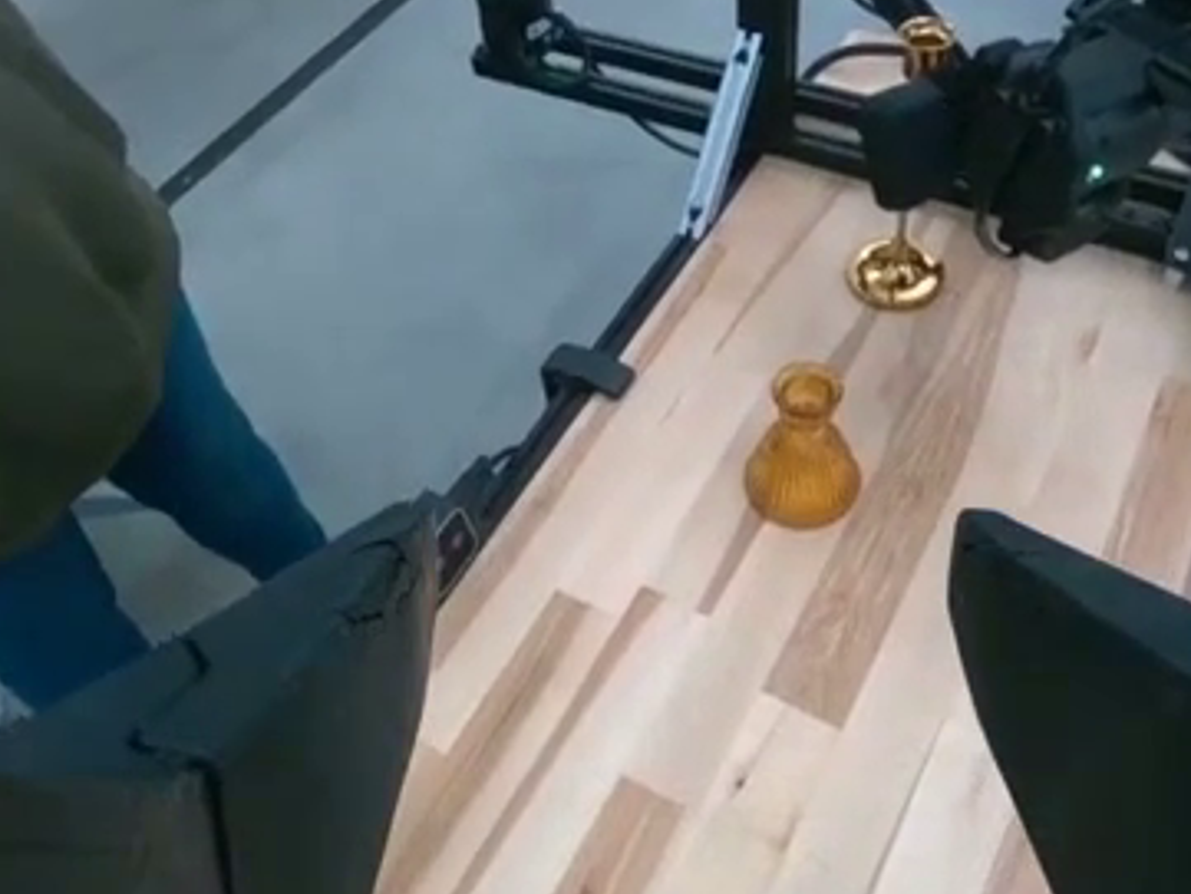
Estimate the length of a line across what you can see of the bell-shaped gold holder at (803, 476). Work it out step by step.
Actual size ≈ 5.3 cm
Edges: (757, 447), (849, 447)
Apparent size = 849 - 757 = 92 px
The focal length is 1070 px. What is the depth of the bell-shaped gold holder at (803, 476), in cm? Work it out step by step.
Distance from the camera = focal length × actual size / apparent size = 1070 × 5.3 / 92 = 61.6 cm
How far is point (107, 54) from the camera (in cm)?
246.6
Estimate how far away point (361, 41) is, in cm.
238.4
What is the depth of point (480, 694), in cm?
58.6
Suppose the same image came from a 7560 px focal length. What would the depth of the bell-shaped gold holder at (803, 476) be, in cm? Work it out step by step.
Distance from the camera = focal length × actual size / apparent size = 7560 × 5.3 / 92 = 435.5 cm
